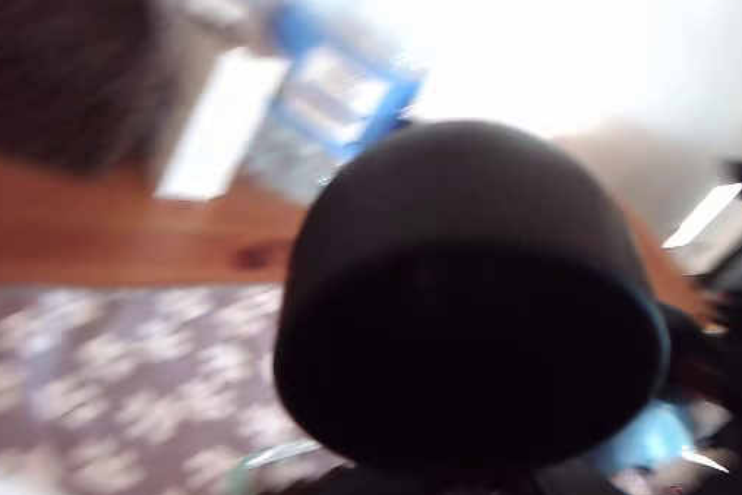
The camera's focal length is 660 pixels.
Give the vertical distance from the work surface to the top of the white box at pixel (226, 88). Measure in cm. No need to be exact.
16 cm

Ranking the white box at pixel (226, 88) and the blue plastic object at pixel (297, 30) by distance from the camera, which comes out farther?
The blue plastic object

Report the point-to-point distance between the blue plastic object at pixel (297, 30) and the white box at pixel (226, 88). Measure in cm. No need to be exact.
12 cm

